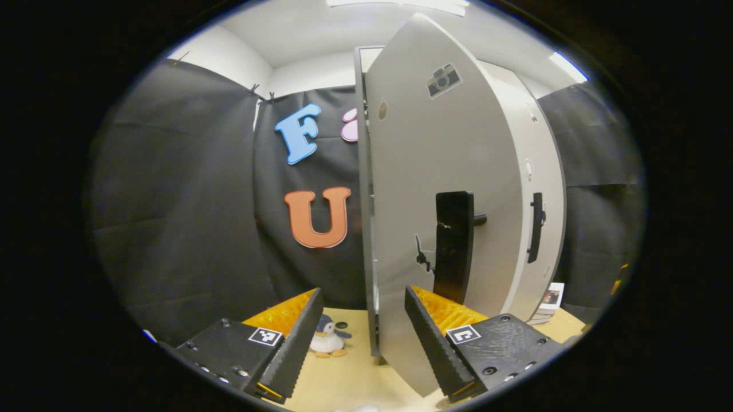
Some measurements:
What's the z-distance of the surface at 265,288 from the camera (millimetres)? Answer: 832
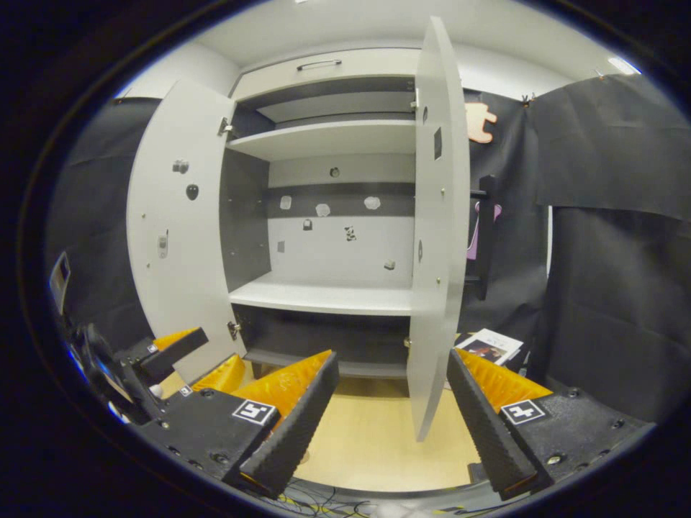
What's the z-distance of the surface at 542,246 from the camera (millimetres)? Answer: 790
